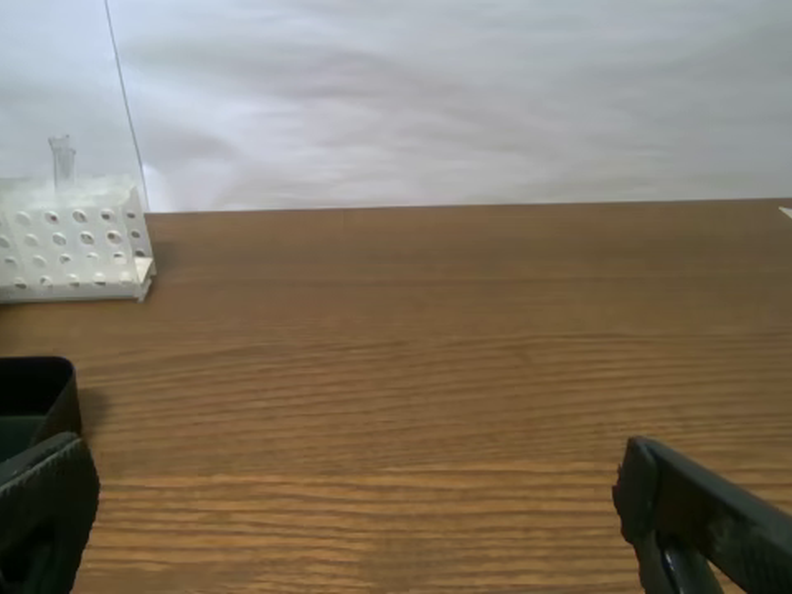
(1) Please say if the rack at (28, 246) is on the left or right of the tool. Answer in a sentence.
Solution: In the photo, the rack at (28, 246) is found to the left of the gripper.
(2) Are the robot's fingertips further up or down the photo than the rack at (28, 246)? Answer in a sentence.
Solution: The robot's fingertips are further down in the photo.
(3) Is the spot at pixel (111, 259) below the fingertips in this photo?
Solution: No.
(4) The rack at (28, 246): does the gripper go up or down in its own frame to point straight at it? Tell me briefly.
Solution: It's down.
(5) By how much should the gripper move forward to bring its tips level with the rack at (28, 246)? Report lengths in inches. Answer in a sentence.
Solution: To be level with the rack at (28, 246), the gripper must still advance 13.2 inches.
